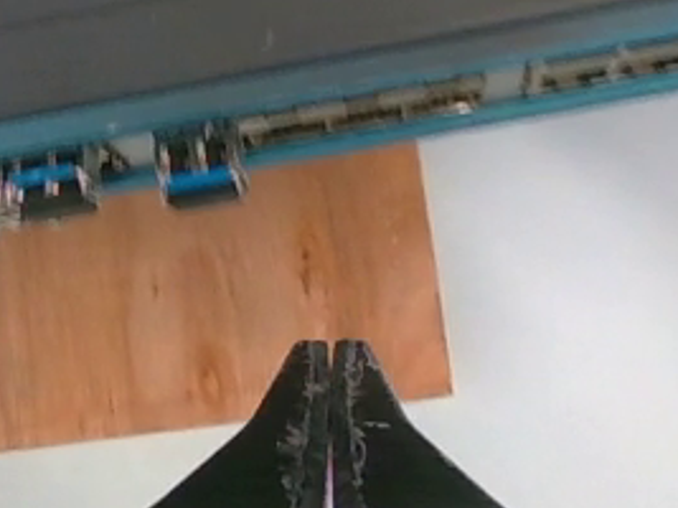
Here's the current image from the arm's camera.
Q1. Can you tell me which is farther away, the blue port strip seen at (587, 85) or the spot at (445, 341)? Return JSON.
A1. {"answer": "spot at (445, 341)"}

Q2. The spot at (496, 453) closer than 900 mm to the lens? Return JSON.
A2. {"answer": true}

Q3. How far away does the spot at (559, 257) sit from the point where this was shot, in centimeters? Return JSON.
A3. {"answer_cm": 46.2}

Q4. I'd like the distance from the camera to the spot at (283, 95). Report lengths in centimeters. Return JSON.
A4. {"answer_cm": 15.7}

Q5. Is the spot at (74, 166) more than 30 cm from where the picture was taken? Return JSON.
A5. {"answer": false}

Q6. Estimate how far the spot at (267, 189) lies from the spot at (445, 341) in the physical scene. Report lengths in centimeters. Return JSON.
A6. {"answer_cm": 11.0}

